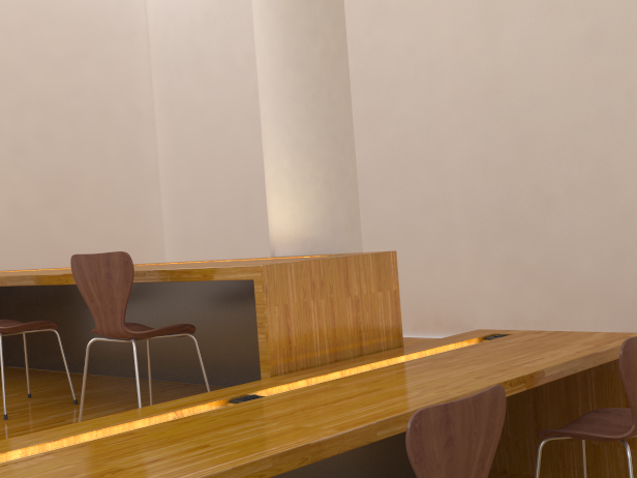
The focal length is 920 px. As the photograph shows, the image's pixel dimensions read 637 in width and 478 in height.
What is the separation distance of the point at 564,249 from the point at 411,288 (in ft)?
3.48

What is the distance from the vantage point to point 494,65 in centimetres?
535

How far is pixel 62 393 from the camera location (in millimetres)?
4487

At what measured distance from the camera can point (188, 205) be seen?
7199mm

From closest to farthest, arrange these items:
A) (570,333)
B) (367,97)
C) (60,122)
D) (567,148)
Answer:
(570,333) → (567,148) → (367,97) → (60,122)

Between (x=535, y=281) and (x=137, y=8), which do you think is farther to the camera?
(x=137, y=8)

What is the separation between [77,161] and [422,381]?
466cm

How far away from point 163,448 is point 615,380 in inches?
83.6

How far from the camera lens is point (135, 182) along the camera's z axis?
7.24m

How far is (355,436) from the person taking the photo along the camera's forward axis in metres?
2.22

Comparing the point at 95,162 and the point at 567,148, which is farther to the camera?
the point at 95,162

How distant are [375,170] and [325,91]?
75.3 inches

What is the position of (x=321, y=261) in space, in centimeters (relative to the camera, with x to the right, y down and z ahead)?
(1, 8, 334)

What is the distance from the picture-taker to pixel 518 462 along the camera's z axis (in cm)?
392

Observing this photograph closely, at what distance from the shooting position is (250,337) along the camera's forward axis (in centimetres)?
421

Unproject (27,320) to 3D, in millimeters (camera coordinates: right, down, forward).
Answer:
(-1781, 497, 5510)

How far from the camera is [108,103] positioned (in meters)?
7.08

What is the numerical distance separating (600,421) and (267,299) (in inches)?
46.9

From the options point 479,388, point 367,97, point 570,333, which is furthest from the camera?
point 367,97

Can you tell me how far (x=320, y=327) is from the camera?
3.32 metres

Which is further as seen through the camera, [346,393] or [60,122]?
[60,122]

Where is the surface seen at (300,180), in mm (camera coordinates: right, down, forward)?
(-81, -259, 4069)

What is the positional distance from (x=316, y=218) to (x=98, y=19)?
3.80 m
